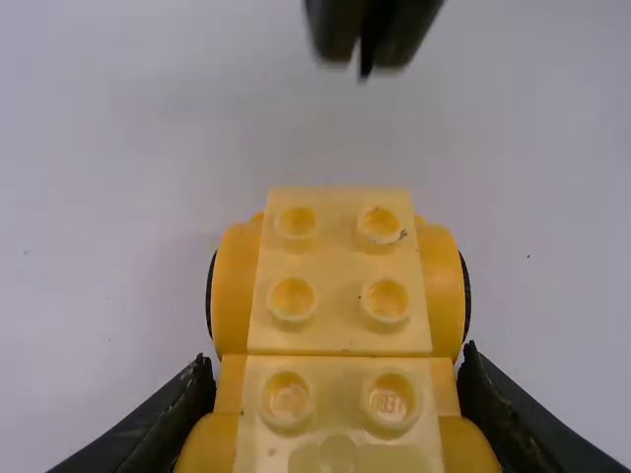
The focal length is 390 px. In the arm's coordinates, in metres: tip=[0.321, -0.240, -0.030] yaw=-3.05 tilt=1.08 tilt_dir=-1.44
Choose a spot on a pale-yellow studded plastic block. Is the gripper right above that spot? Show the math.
Pale-yellow studded plastic block: at (338, 286)
Spot straight below the gripper: (325, 379)
Error right in the image ≈ 0.005 m
Error up in the image ≈ 0.008 m
Image right, in the arm's axes = (cos(yaw), sin(yaw)) = (cos(-3.05), sin(-3.05)) = (-0.996, -0.091)
Image up, in the arm's axes = (-sin(yaw), cos(yaw)) = (0.091, -0.996)
Move = error right * image right + error up * image up = 0.005 * (-0.996, -0.091) + 0.008 * (0.091, -0.996) = (-0.004, -0.008) m
Goal = tip + move = (0.321, -0.240) + (-0.004, -0.008) = (0.317, -0.248) m
Length of the move = sqrt((-0.004)^2 + (-0.008)^2) = 0.009 m
Lined up (within 0.02 m)? 0.009 < 0.02, so yes
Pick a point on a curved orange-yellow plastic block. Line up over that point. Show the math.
Curved orange-yellow plastic block: at (441, 266)
Spot straight below the gripper: (325, 379)
Error right in the image ≈ 0.027 m
Error up in the image ≈ 0.017 m
Image right, in the arm's axes = (cos(yaw), sin(yaw)) = (cos(-3.05), sin(-3.05)) = (-0.996, -0.091)
Image up, in the arm's axes = (-sin(yaw), cos(yaw)) = (0.091, -0.996)
Move = error right * image right + error up * image up = 0.027 * (-0.996, -0.091) + 0.017 * (0.091, -0.996) = (-0.025, -0.019) m
Goal = tip + move = (0.321, -0.240) + (-0.025, -0.019) = (0.296, -0.259) m
Length of the move = sqrt((-0.025)^2 + (-0.019)^2) = 0.031 m
Lined up before moving (within 0.02 m)? 0.031 >= 0.02, so no
